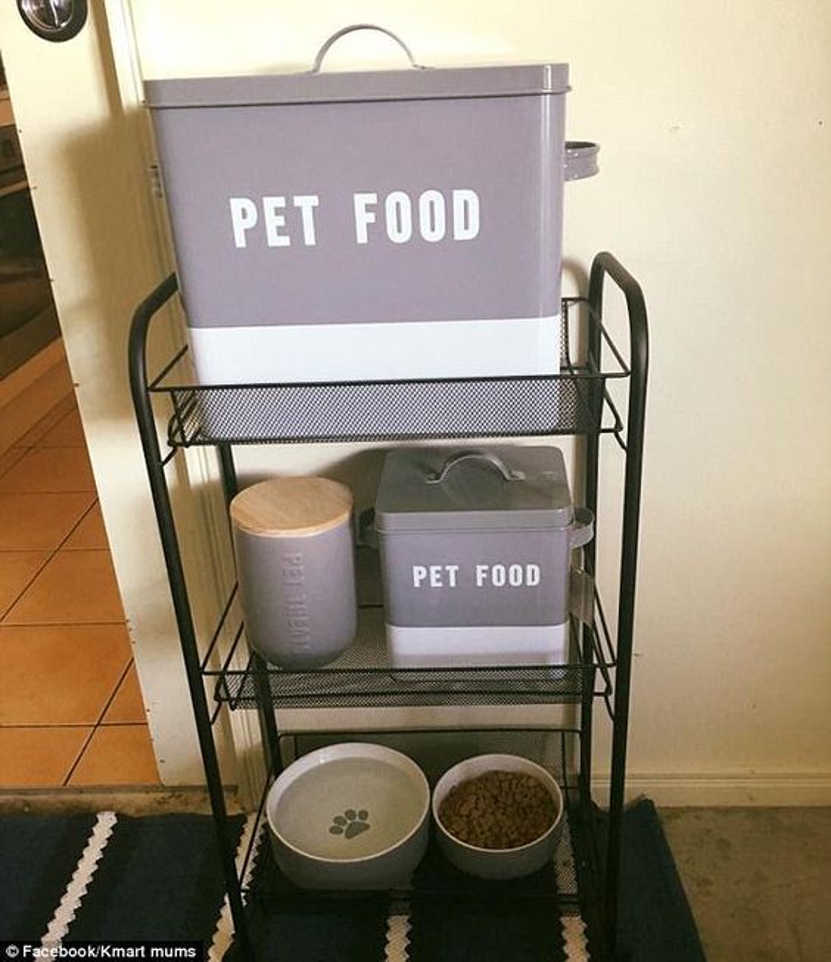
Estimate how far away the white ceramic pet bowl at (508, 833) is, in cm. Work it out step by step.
Endpoints: (432, 813), (563, 813)
Real size ≈ 17.7 cm
Apparent size = 563 − 432 = 131 px
Focal length ≈ 940 px
Depth = focal length × real size / apparent size = 940 × 17.7 / 131 = 127.0 cm
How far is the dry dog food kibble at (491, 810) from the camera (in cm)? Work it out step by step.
Endpoints: (438, 811), (559, 811)
Real size ≈ 17.0 cm
Apparent size = 559 − 438 = 121 px
Depth = focal length × real size / apparent size = 940 × 17.0 / 121 = 132.1 cm
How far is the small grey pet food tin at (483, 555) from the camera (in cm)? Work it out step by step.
Endpoints: (483, 446), (483, 665)
Real size ≈ 24.6 cm
Apparent size = 665 − 446 = 219 px
Depth = focal length × real size / apparent size = 940 × 24.6 / 219 = 105.6 cm
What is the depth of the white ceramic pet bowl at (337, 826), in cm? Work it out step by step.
Endpoints: (265, 814), (430, 814)
Real size ≈ 23.3 cm
Apparent size = 430 − 265 = 165 px
Depth = focal length × real size / apparent size = 940 × 23.3 / 165 = 132.7 cm
